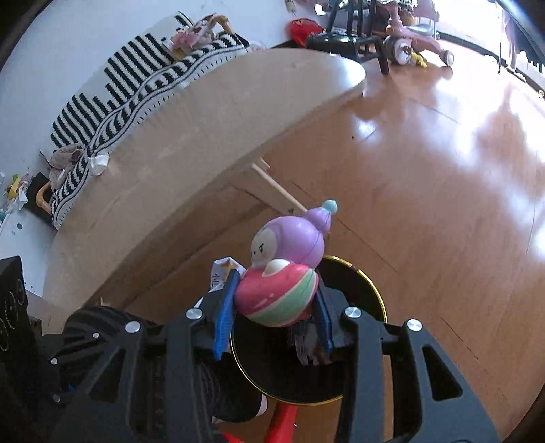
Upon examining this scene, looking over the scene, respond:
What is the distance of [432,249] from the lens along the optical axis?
0.481 meters

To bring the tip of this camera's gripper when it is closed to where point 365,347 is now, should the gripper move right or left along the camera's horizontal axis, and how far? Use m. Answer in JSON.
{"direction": "right", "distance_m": 0.031}

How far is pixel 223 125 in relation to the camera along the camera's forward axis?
26.2 centimetres

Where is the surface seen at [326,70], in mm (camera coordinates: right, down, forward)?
(84, -242, 257)

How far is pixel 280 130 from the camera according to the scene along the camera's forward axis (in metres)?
0.214

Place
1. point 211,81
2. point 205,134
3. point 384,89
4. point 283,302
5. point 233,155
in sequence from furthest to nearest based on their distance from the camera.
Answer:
point 384,89 → point 211,81 → point 205,134 → point 233,155 → point 283,302

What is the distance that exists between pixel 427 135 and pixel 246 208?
2.665 ft

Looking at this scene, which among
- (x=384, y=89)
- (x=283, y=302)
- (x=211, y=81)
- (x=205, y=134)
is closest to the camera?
(x=283, y=302)

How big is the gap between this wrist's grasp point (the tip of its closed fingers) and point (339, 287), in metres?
0.243

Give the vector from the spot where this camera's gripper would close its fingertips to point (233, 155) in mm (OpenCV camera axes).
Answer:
(-45, -110, 88)

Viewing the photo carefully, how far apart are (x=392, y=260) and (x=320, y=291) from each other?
1.744 ft

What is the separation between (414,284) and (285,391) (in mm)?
435

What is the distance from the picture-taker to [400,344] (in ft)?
0.205

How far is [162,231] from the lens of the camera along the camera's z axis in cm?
22.1

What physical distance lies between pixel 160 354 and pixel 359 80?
1.095ft

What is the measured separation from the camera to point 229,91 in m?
0.331

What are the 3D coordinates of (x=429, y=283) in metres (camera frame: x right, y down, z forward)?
(0.434, 0.167, 0.446)

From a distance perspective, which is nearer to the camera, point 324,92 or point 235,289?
point 235,289

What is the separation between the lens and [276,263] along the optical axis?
0.336ft

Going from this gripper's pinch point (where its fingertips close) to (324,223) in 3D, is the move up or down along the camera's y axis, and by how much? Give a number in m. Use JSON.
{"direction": "up", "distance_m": 0.037}

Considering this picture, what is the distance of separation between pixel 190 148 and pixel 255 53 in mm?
431

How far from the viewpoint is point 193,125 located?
304mm

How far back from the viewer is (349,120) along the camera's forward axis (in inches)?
32.81

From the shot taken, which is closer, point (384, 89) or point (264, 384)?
point (264, 384)

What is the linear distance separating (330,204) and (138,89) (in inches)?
66.13

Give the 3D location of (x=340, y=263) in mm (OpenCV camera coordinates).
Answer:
(106, 63, 315)

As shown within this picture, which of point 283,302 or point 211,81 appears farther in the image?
point 211,81
